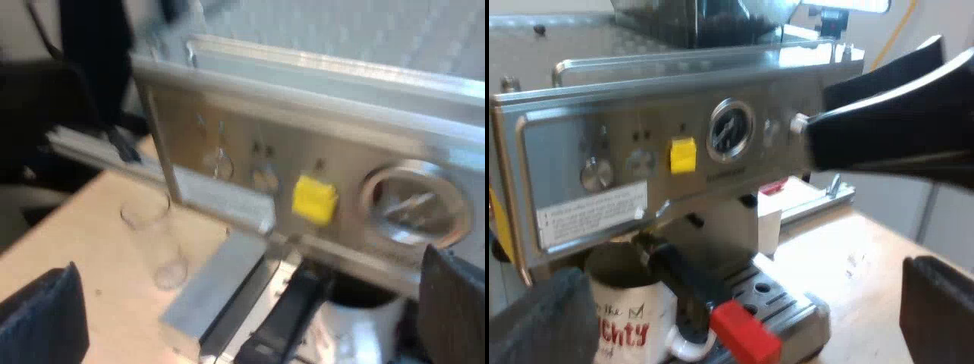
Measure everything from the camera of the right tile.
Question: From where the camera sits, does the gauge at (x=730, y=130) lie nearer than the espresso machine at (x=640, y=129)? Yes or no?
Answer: no

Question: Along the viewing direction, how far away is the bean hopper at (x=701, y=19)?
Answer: roughly 14.1 in

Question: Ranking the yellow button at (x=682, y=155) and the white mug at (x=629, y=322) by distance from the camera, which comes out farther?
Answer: the white mug

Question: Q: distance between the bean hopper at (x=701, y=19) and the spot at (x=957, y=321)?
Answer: roughly 12.6 in

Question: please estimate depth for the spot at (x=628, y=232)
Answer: roughly 11.8 in

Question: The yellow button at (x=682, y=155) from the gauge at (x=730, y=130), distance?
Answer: roughly 1.8 in

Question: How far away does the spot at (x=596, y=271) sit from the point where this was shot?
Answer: roughly 15.2 in

